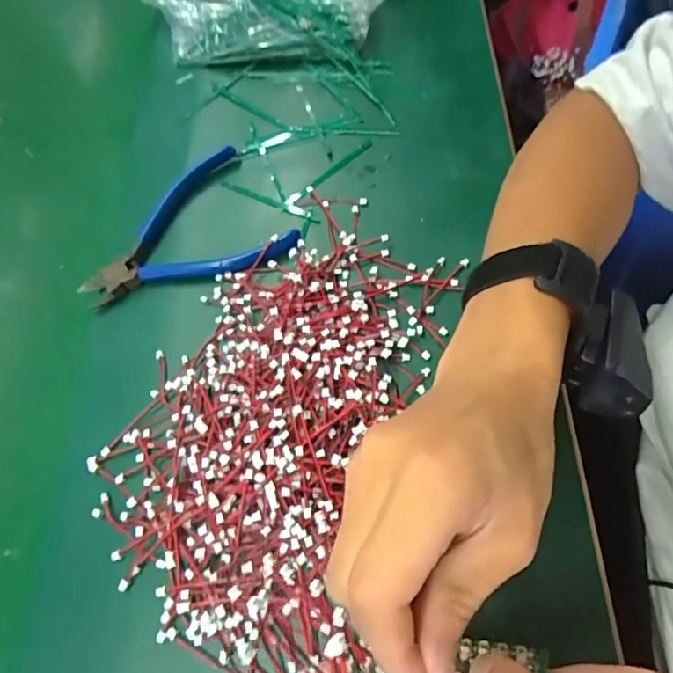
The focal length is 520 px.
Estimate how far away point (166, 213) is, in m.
0.353
